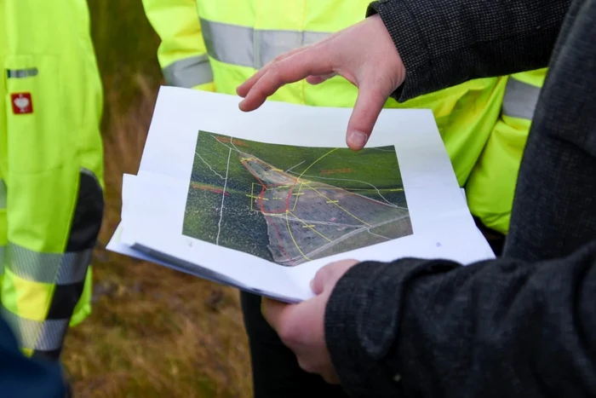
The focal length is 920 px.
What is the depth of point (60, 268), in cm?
114.5
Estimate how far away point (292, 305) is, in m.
0.695
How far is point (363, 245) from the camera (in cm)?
77.0
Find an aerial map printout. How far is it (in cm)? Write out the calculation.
Position in the image: (289, 193)
Edge pixels: (125, 189), (466, 203)
Span in the image = sqrt((466 - 125)^2 + (203 - 189)^2) = 341 px
True span ≈ 29.5 cm
Depth = focal length * true span / span in the image = 920 * 29.5 / 341 = 79.6 cm
